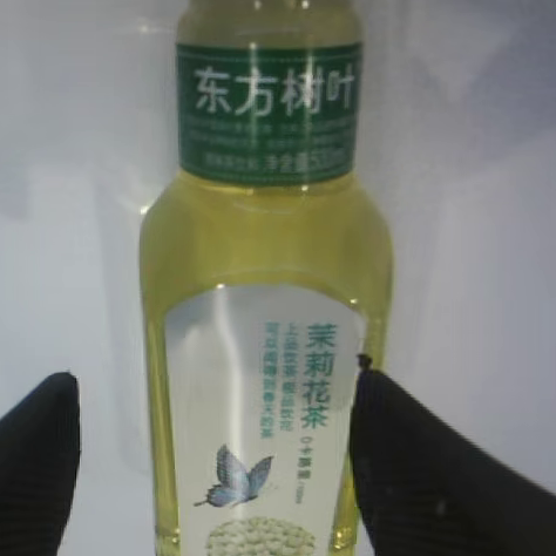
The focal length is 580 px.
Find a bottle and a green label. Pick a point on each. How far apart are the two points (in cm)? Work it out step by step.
Bottle: at (265, 249), depth: about 12.0 cm
Green label: at (268, 116), depth: about 11.4 cm
Gap across the image: about 2.6 cm
Depth gap = 12.0 - 11.4 = 0.6 cm
Total distance = sqrt(gap across the image^2 + depth gap^2) = sqrt(2.6^2 + 0.6^2) = 2.7 cm
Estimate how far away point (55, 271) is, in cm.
19.0
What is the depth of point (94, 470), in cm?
23.0
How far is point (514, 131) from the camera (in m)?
0.163
